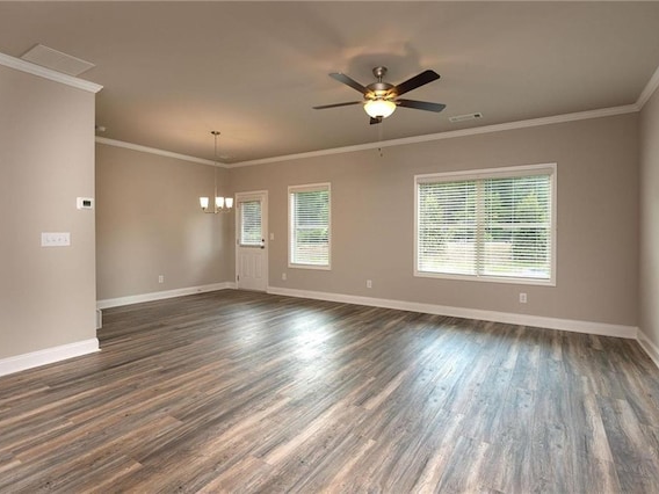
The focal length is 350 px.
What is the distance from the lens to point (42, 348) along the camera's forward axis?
3.60 metres

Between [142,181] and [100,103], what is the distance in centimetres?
241

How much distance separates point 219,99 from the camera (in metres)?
4.20

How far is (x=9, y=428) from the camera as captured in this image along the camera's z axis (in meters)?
2.44

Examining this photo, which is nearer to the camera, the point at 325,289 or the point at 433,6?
the point at 433,6

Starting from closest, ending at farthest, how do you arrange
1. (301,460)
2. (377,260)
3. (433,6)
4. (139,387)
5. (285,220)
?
(301,460) → (433,6) → (139,387) → (377,260) → (285,220)

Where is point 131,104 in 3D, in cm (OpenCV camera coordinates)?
(-242, -175, 445)

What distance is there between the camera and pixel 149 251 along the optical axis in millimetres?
6818

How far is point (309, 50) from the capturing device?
3.03m

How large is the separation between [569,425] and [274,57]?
145 inches

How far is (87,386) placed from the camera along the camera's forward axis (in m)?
3.07

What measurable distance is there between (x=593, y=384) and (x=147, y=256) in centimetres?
694

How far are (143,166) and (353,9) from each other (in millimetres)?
5546

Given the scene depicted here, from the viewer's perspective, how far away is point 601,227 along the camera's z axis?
4384mm

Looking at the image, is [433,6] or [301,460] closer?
[301,460]

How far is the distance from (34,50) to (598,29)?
462cm

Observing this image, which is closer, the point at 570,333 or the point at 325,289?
the point at 570,333

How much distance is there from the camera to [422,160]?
569 cm

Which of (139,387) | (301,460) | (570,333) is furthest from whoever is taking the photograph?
(570,333)

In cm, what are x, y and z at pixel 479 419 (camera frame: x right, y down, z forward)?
(106, 121, 244)

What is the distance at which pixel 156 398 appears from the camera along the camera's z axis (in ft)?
9.31

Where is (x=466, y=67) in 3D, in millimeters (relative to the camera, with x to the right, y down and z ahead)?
(1312, -1704, 3302)

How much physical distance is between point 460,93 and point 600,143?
210 cm
